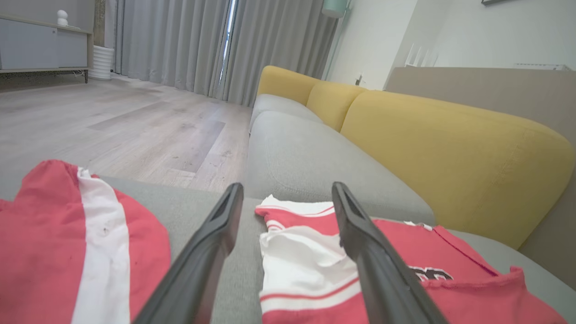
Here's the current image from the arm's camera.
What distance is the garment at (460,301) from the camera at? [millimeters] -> Around 259 millimeters
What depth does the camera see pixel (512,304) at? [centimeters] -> Around 27.4 centimeters
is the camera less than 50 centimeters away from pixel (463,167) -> No
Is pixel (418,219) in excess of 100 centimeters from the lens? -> No
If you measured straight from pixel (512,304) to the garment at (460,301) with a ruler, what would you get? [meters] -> Around 0.092 meters
